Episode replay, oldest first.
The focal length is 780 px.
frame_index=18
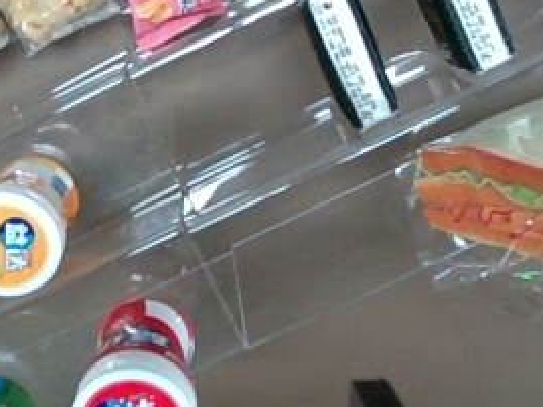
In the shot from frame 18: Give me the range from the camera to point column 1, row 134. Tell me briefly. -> Roughly 52.9 centimetres from the viewpoint.
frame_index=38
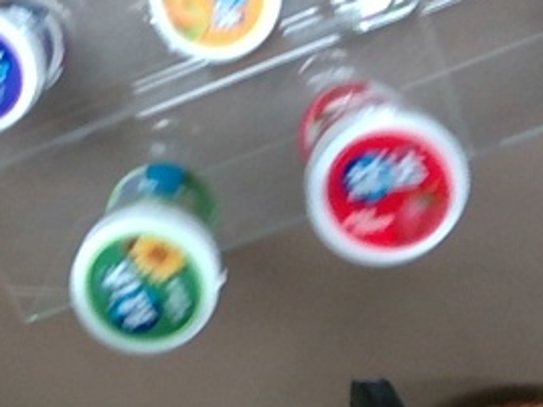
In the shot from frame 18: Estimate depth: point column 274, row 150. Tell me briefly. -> Roughly 55.4 centimetres from the viewpoint.
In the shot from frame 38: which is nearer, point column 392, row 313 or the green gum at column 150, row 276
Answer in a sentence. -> The nearer one is the green gum at column 150, row 276.
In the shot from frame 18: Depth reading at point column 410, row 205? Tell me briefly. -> Approximately 41.2 centimetres.
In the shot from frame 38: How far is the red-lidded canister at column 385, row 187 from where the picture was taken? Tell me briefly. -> About 28.5 centimetres.
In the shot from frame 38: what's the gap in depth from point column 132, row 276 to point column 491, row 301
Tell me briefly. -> 26.8 centimetres, approximately.
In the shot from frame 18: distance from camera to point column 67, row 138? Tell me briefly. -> Somewhere near 53.7 centimetres.
